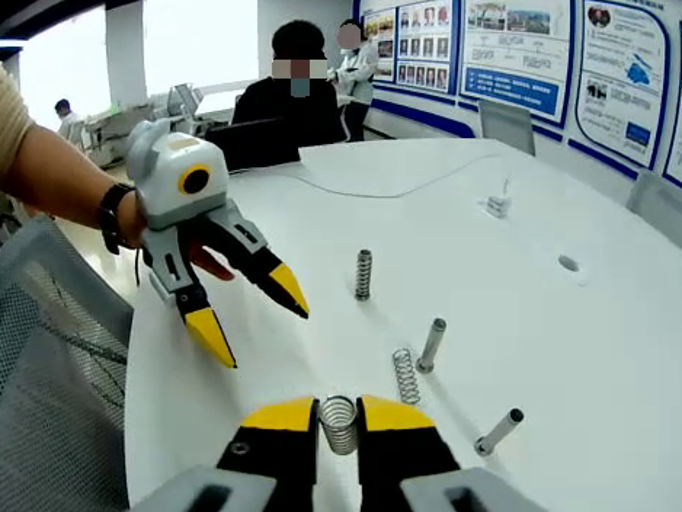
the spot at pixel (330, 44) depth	388.9 centimeters.
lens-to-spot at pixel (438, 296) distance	33.6 centimeters.
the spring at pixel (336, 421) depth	11.5 centimeters.
